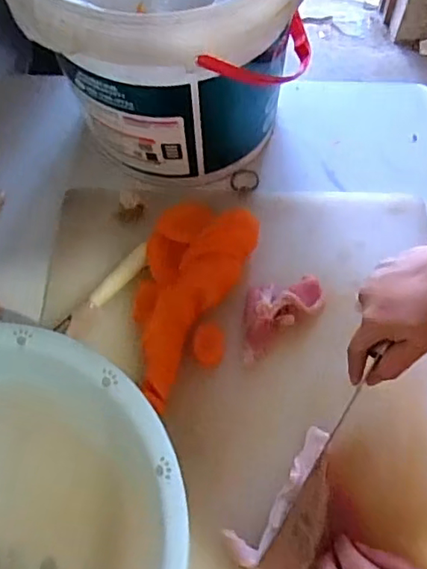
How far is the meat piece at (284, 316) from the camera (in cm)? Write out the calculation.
Edge pixels: (253, 287), (253, 360)
Physical span ~ 7.4 cm
Span in pixels = 360 - 287 = 73 px
Focal length ~ 570 px
Depth = focal length * physical span / span in pixels = 570 * 7.4 / 73 = 57.8 cm
